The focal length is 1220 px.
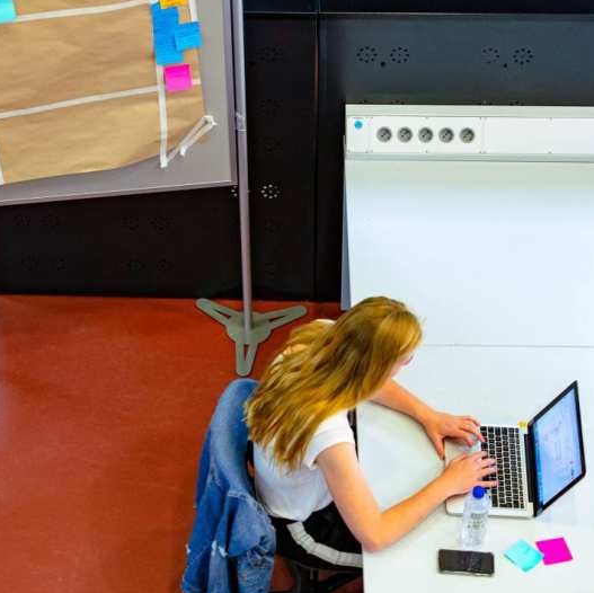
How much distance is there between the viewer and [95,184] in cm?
342

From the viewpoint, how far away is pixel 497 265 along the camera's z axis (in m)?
3.08

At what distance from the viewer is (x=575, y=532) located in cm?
241

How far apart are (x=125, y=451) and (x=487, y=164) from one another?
1306 mm

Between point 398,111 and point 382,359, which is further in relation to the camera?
point 398,111

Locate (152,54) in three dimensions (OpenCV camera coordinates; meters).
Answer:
(-0.38, -0.63, 3.19)

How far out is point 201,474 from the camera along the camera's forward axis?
270 cm

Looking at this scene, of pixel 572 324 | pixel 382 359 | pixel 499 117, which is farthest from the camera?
pixel 499 117

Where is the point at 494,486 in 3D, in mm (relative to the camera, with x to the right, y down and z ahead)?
(400, 386, 2483)

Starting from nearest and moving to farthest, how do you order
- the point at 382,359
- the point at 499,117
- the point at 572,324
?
the point at 382,359 < the point at 572,324 < the point at 499,117

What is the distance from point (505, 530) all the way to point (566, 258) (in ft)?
3.05

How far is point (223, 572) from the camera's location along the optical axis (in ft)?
8.53

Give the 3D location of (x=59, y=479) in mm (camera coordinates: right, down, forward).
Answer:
(-669, 516, 3400)

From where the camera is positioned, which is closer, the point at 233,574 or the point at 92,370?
the point at 233,574

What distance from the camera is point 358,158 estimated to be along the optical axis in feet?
11.3

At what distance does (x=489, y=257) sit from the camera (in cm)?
311

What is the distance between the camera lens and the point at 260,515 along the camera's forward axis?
8.26 feet

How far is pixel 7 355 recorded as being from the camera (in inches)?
150

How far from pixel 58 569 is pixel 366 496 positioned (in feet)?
3.77

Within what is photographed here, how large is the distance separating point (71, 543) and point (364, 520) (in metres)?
1.17

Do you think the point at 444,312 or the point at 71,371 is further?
the point at 71,371

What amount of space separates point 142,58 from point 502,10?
0.98 m

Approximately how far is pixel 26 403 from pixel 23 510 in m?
0.43
